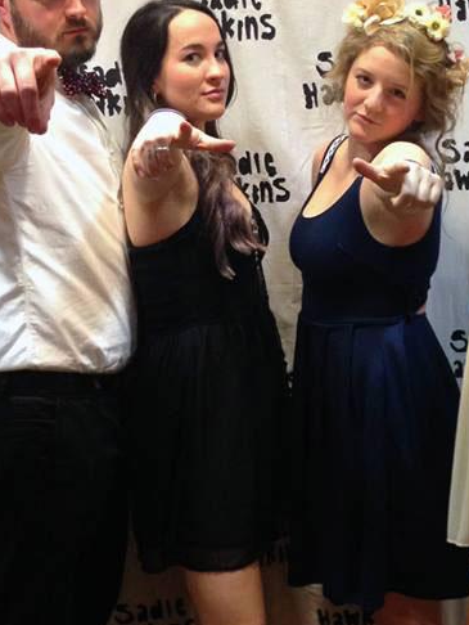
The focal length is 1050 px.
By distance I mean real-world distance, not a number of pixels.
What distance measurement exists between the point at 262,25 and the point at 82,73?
0.49 meters

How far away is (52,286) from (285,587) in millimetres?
956

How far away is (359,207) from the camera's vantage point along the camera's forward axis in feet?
5.99

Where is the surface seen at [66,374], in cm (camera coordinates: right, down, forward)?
(-29, 11, 185)

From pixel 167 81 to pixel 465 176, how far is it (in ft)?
2.40

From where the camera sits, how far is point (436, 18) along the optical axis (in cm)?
181

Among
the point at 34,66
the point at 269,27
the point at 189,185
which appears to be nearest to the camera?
the point at 34,66

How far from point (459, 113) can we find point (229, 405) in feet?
2.74

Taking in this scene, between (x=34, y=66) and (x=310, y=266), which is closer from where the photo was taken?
(x=34, y=66)

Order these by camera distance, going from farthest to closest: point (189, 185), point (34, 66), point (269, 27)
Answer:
1. point (269, 27)
2. point (189, 185)
3. point (34, 66)

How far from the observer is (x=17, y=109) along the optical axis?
1.47 m

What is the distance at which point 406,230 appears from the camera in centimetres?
180

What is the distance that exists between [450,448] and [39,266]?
82 centimetres

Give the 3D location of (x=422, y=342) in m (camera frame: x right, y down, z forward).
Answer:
(0.35, 0.06, 1.92)

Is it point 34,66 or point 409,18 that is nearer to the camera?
point 34,66

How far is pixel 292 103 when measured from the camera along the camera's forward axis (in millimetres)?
2237

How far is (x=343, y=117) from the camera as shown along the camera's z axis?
2.15 metres

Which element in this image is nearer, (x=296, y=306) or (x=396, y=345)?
(x=396, y=345)

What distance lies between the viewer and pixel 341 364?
75.1 inches

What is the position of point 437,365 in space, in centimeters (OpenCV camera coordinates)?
(38, 10, 195)

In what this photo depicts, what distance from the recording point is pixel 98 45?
2214 mm

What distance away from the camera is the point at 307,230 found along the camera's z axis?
1915 mm

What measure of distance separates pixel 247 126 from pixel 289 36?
20 cm
